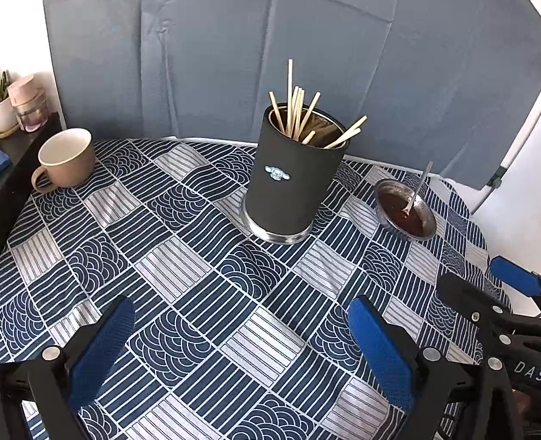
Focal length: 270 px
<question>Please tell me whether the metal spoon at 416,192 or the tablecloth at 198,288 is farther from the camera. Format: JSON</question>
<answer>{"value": "metal spoon"}</answer>
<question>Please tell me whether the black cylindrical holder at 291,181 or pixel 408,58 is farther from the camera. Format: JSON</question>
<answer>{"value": "pixel 408,58"}</answer>
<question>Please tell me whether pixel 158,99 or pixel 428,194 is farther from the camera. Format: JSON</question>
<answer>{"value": "pixel 428,194"}</answer>
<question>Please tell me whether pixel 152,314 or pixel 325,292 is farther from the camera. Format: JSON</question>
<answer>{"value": "pixel 325,292"}</answer>
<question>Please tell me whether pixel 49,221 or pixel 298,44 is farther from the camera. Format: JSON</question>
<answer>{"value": "pixel 298,44"}</answer>
